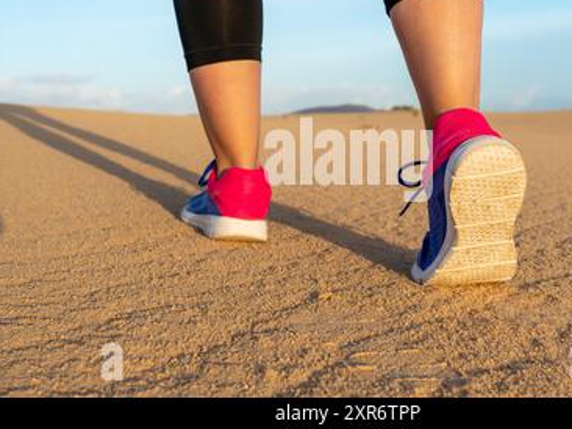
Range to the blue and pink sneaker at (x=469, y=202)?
~47.8 in.
